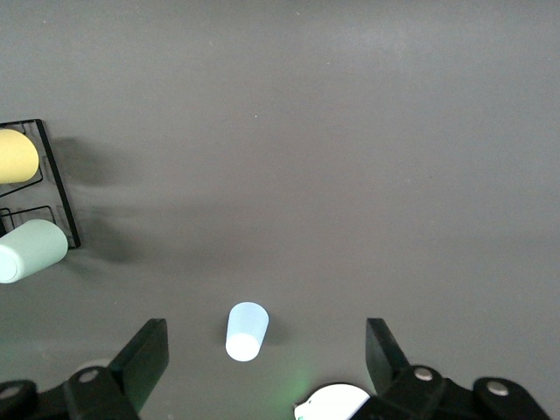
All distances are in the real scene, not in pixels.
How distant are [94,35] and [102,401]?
567 mm

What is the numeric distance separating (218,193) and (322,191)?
17.5 centimetres

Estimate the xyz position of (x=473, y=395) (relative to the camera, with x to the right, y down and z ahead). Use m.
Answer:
(0.057, 0.055, 0.100)

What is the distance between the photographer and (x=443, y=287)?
0.62 metres

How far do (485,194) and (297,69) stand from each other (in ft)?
1.22

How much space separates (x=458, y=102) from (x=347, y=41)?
0.638ft

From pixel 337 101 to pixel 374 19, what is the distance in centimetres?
12.2

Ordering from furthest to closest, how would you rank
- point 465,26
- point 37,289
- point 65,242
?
point 37,289 > point 65,242 > point 465,26

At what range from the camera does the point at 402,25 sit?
48.6cm

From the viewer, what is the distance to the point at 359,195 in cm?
56.9

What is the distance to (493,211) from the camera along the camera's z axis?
0.57 meters

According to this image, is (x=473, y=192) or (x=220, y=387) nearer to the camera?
(x=473, y=192)

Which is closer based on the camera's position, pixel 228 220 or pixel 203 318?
pixel 228 220

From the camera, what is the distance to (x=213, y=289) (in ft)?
2.08

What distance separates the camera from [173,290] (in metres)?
0.64

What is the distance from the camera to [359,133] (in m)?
0.54

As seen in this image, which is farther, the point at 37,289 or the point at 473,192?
the point at 37,289

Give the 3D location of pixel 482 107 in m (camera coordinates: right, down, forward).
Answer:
(0.310, -0.161, 0.519)

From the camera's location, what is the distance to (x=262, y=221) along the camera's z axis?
0.59 meters

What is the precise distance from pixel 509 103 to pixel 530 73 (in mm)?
49

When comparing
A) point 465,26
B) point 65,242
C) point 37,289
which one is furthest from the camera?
point 37,289

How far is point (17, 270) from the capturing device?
17.64 inches

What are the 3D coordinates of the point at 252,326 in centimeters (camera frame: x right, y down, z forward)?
(-5.2, 20.0, 58.6)
